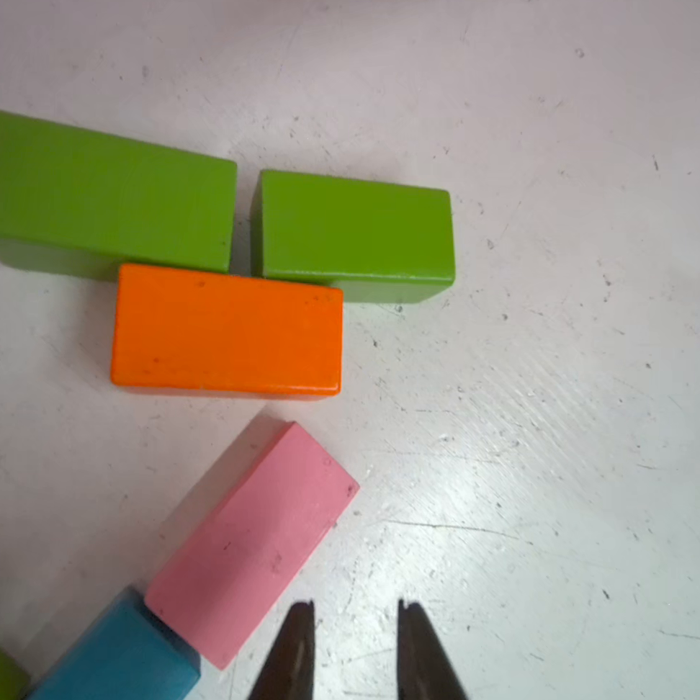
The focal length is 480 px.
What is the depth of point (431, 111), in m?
0.189
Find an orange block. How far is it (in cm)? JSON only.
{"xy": [207, 333], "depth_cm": 12.6}
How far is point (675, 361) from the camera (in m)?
0.214
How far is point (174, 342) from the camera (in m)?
0.123
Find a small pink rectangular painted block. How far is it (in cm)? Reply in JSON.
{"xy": [217, 588], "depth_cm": 13.2}
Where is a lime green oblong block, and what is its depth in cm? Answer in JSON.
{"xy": [83, 201], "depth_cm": 11.9}
